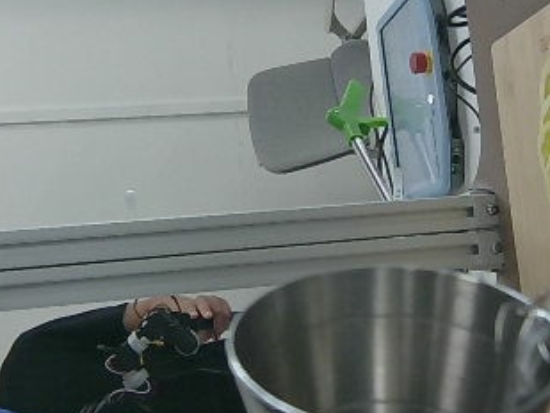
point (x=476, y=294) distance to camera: 8 inches.
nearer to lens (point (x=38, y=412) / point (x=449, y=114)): Point (x=449, y=114).
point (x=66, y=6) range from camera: 102 inches.
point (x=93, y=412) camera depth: 50 inches.
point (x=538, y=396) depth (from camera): 7 inches.
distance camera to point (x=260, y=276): 26 inches.
